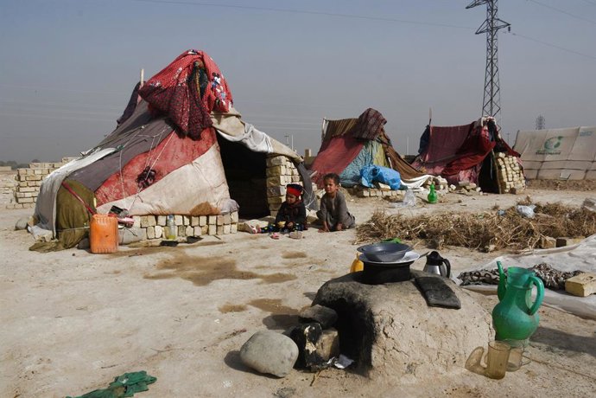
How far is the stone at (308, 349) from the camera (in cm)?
267.8
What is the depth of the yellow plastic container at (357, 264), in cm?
402.7
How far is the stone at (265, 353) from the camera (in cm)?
263.7
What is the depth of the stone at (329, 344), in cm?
271.7
